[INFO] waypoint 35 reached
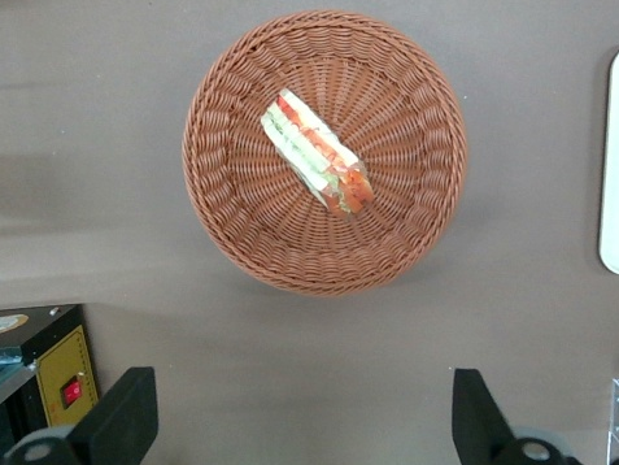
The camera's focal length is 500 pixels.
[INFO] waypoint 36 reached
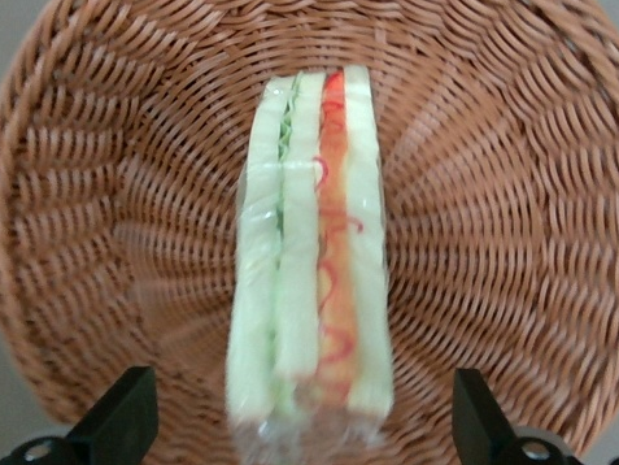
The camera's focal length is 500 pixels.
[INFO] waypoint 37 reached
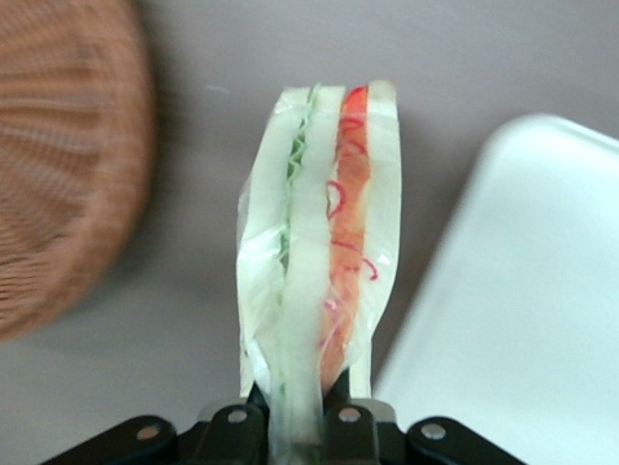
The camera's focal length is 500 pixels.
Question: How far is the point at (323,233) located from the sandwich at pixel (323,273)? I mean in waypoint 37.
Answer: roughly 0.5 inches

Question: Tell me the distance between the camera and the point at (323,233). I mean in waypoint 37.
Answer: roughly 5.5 inches

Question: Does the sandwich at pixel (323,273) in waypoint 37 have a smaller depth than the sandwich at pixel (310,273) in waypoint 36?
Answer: yep

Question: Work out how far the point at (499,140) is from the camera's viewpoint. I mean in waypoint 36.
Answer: roughly 9.0 inches

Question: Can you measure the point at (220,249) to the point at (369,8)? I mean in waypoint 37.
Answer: roughly 6.6 inches

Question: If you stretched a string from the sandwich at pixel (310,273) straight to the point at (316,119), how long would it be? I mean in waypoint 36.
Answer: roughly 2.6 inches

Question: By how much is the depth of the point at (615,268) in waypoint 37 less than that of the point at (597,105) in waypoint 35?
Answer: 9.6 inches

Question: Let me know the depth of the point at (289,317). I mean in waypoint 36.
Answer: roughly 5.9 inches

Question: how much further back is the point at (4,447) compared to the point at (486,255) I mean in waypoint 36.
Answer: roughly 3.0 inches

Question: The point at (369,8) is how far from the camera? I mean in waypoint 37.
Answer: roughly 10.5 inches

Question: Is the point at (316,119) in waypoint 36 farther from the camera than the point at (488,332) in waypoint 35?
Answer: nope

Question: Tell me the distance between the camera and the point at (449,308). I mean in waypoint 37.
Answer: roughly 12.3 inches

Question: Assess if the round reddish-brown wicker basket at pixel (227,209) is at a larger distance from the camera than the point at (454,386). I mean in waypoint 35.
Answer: yep

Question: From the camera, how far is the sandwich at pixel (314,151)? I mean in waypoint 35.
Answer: roughly 18.1 inches

